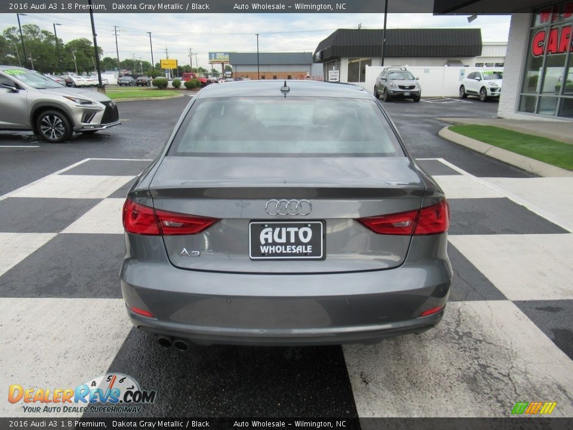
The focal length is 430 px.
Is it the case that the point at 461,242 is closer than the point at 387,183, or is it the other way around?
the point at 387,183

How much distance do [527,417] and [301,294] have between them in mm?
1372

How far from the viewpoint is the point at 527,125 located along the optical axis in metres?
12.8

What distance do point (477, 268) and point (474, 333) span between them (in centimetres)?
116

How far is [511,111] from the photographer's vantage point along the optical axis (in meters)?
15.6

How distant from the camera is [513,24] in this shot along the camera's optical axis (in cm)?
1513

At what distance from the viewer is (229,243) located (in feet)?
6.96

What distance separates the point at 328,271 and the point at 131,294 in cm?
101

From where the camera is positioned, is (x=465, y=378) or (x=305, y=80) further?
(x=305, y=80)

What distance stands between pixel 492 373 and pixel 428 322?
707mm

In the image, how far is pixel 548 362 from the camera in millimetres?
2672

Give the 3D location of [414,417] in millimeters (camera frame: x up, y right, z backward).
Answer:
(-1048, 664, -2250)

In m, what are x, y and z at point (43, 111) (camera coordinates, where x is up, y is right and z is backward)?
(2.41, -5.68, -10.14)

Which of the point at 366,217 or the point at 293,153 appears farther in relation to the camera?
the point at 293,153

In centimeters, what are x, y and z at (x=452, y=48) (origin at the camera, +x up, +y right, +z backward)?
(1544, 1539, -4031)

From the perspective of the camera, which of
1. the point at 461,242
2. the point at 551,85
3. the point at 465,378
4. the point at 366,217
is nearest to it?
the point at 366,217

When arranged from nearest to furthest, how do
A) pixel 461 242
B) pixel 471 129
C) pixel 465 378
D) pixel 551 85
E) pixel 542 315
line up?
pixel 465 378
pixel 542 315
pixel 461 242
pixel 471 129
pixel 551 85

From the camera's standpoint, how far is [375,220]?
214 cm

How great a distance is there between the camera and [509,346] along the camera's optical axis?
9.31ft

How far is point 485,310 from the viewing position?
3273 mm

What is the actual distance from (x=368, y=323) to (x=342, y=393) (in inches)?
21.8

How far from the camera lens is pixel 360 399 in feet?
7.78

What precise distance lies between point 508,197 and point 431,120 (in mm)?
10232
